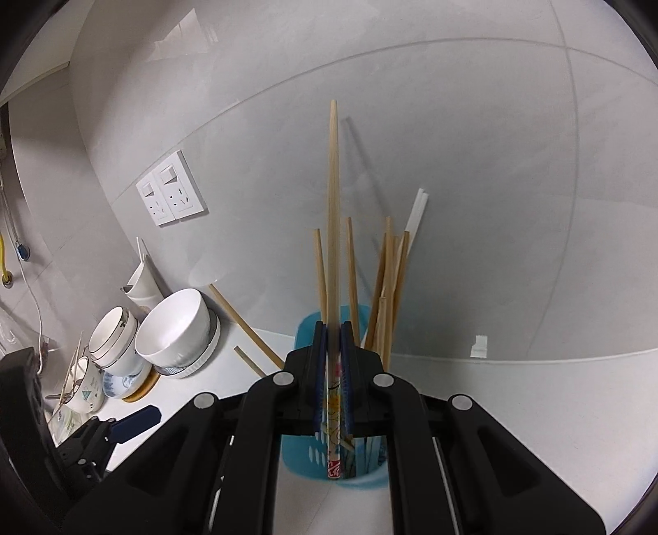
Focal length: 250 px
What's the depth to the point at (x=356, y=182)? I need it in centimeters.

Approximately 19.5 cm.

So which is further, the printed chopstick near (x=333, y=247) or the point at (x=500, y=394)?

The point at (x=500, y=394).

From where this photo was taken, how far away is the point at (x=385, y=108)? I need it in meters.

Approximately 0.148 m.

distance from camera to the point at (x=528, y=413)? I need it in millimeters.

Approximately 192 mm.

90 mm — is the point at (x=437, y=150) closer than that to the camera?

Nope.

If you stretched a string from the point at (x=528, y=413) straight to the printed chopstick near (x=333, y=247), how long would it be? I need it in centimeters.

Approximately 29.3 cm.

